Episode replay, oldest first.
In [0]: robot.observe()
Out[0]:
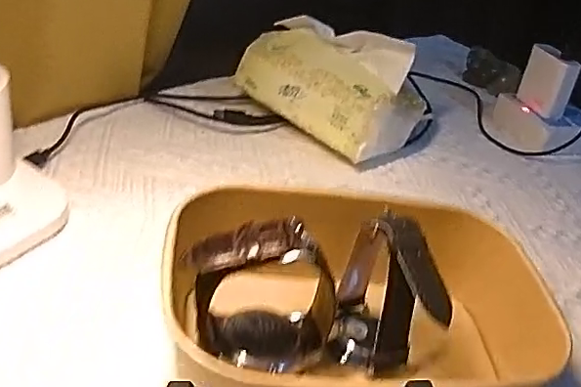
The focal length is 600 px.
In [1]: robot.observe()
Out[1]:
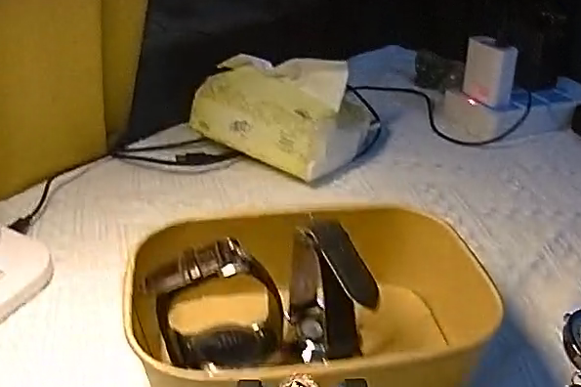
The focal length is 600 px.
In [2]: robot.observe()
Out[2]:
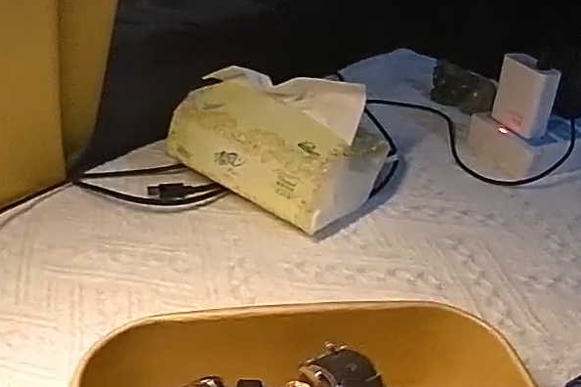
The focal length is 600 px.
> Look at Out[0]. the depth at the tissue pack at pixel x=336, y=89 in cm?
39.8 centimetres
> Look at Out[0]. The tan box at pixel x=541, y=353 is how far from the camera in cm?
24.4 centimetres
